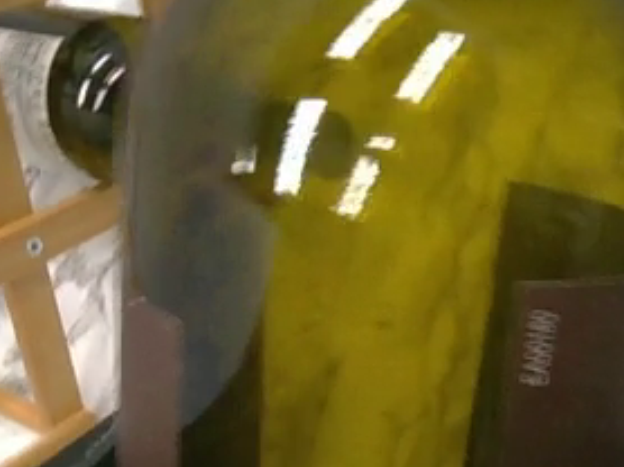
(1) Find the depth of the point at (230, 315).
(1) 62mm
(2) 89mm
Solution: 2
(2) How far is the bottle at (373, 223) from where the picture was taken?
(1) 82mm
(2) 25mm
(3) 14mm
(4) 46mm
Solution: 1
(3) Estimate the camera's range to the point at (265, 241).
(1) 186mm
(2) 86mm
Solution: 2
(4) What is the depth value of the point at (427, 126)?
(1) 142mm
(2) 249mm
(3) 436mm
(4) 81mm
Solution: 4
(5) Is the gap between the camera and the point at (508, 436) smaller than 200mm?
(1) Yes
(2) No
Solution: 1
